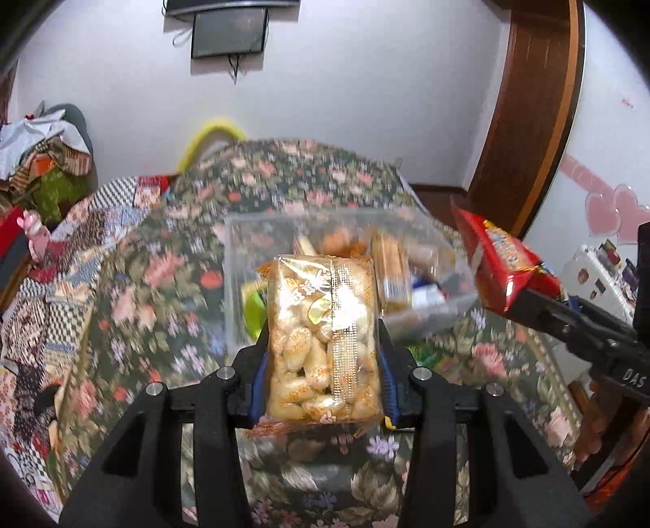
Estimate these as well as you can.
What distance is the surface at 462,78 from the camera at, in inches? 52.1
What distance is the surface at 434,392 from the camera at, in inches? 2.6
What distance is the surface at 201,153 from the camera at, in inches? 50.5
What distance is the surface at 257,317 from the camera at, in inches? 7.0
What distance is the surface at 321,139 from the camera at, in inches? 58.6
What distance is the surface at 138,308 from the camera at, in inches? 9.3
